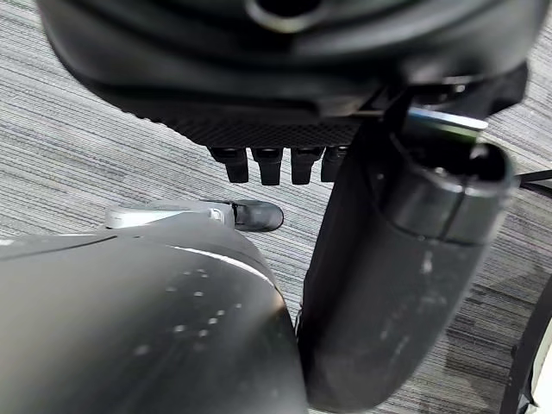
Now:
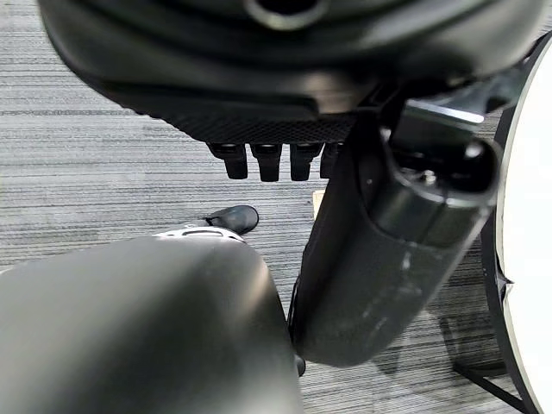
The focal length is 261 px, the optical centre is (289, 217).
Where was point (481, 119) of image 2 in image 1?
moved
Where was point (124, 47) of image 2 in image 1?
on the gripper
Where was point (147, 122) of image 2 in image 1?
hidden
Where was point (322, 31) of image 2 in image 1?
on the gripper
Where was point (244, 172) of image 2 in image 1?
on the gripper
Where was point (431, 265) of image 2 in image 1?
on the gripper
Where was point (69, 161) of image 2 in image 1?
hidden
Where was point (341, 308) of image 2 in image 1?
on the gripper
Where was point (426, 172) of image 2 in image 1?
on the gripper
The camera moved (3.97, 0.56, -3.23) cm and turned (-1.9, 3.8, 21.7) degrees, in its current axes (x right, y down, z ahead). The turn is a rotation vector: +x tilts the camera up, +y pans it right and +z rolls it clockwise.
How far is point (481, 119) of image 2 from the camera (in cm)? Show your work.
Match in image 1: it moved, so can't triangulate
Depth ≈ 4.4 cm
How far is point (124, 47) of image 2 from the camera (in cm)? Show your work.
Match in image 1: it moves with the camera, so can't triangulate
Depth ≈ 4.3 cm
